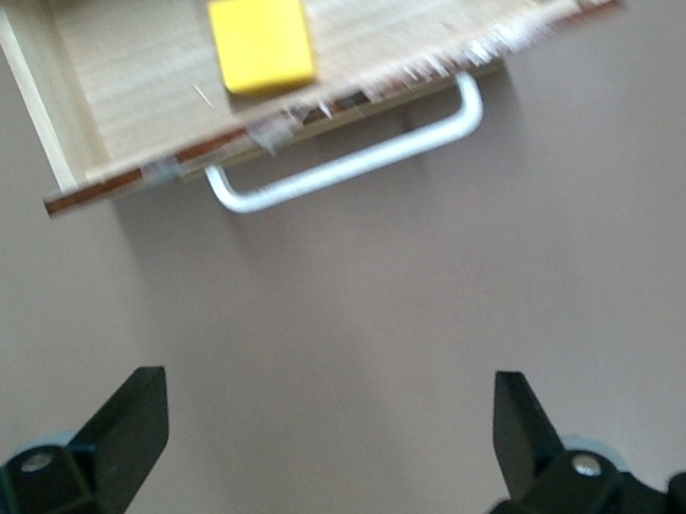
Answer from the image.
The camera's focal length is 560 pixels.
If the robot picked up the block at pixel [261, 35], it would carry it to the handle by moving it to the right in the frame.
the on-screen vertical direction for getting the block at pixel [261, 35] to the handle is down
